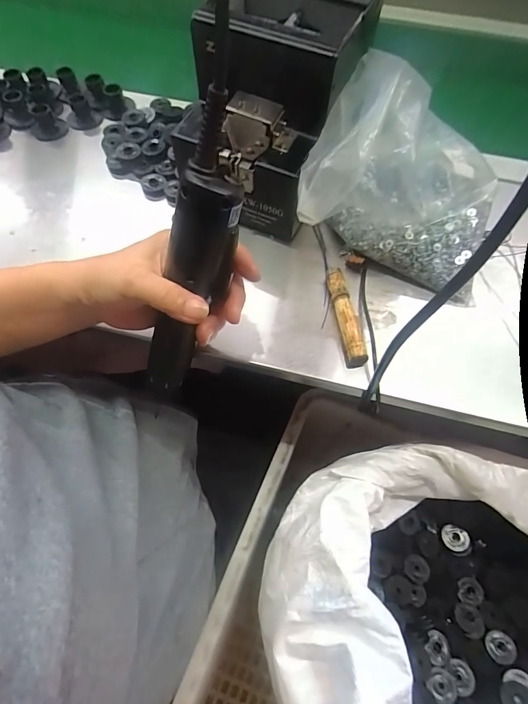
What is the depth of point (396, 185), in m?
0.27
